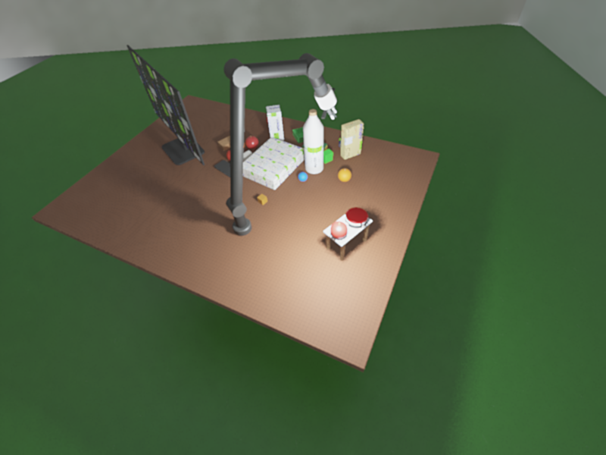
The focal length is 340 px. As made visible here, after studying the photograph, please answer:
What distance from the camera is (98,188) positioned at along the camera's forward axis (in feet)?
5.423

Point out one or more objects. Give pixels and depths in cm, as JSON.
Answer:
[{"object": "bottle", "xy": [313, 143], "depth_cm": 151.1}, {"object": "box", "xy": [273, 162], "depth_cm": 162.5}, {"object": "can", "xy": [356, 218], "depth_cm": 125.2}]

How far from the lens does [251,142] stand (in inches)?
68.86

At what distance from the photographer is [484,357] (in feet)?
5.933

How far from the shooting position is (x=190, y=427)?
1.664m

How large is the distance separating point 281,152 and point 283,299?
0.780 metres

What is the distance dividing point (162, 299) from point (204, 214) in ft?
3.027

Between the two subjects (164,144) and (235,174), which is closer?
(235,174)

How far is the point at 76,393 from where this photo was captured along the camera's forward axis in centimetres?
178.9

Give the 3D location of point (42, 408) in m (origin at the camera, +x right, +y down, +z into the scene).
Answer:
(-1.357, 0.943, 1.752)

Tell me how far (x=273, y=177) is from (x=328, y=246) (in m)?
0.444

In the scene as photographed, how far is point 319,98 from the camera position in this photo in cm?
118.5

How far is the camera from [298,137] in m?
1.784

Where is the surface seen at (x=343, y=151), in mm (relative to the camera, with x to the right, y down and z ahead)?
(203, -381, 1679)

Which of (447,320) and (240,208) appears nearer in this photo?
(240,208)

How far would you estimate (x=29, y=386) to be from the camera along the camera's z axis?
182.6cm

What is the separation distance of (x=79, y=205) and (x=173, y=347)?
36.14 inches

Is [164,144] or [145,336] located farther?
[145,336]
